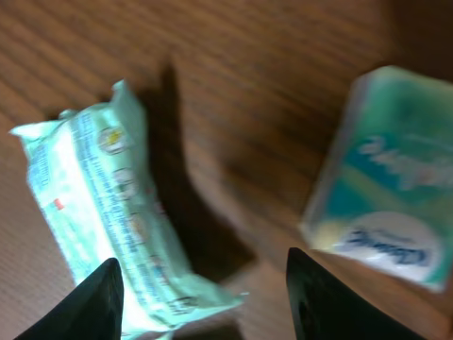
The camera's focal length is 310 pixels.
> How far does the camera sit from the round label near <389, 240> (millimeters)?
That's 112 mm.
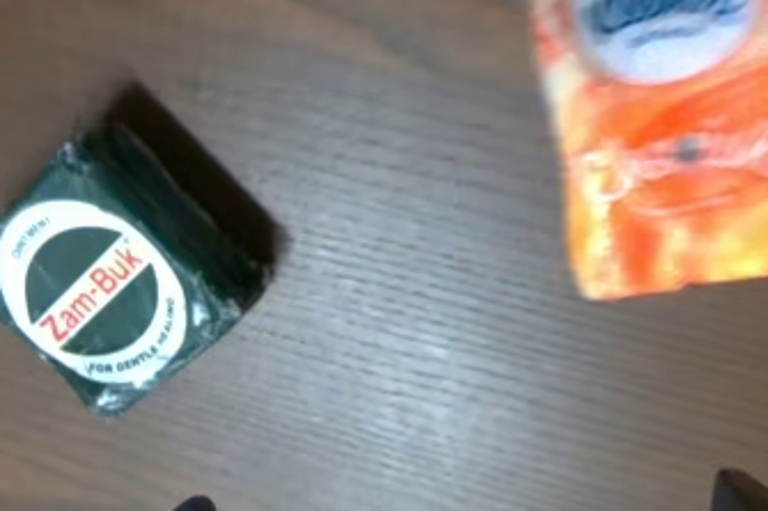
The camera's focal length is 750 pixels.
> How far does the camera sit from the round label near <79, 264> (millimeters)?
That's 198 mm.
